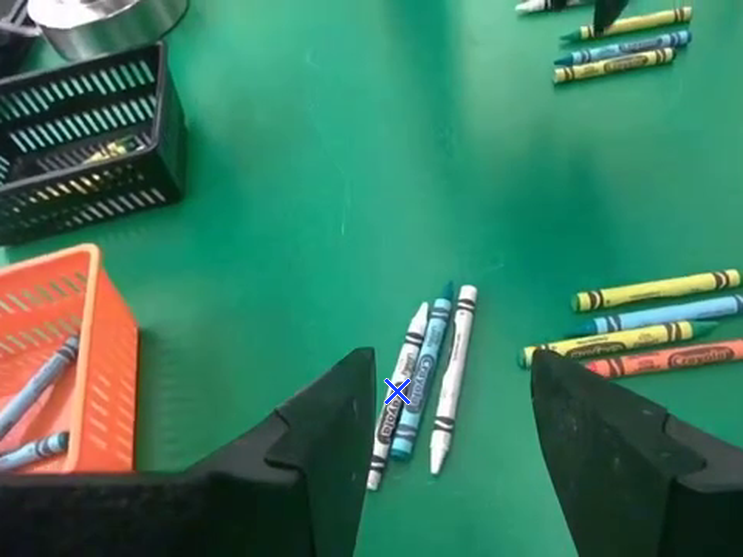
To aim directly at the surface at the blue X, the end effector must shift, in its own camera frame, down.
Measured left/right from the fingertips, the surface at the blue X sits 1.6 centimetres left.
